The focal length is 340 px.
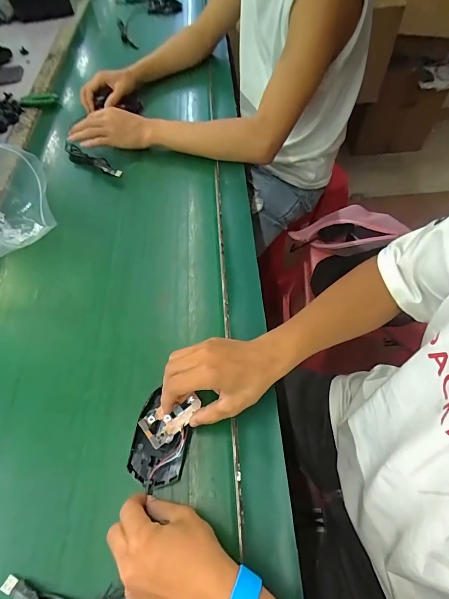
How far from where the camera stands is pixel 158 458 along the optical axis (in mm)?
383

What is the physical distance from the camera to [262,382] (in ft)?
1.165

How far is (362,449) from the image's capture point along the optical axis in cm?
44.2

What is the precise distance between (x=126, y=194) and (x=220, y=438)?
46.9 centimetres

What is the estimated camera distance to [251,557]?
335mm

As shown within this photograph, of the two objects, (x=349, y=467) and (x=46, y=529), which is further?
(x=349, y=467)

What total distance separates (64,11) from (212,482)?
1479mm

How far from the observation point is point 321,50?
731 millimetres

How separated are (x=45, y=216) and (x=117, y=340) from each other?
11.38 inches

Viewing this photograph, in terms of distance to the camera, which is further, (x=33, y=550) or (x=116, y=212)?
(x=116, y=212)

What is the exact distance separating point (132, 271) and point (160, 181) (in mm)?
205

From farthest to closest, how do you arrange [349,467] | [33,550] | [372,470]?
[349,467], [372,470], [33,550]

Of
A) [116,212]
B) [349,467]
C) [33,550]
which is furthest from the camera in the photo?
[116,212]

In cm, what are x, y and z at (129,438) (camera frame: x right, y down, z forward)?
(-11.4, 16.7, 40.7)

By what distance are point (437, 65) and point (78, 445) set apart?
6.922ft

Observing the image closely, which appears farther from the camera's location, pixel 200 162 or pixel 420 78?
pixel 420 78

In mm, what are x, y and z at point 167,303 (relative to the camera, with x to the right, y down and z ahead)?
(-84, 7, 500)

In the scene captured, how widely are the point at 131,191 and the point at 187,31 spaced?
1.619ft

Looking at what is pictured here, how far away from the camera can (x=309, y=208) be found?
0.920m

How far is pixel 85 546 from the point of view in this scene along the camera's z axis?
0.349 m

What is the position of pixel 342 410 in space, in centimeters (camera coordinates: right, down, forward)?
(18.9, 17.8, 54.1)

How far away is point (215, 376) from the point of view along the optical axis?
1.106ft

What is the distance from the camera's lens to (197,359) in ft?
1.153
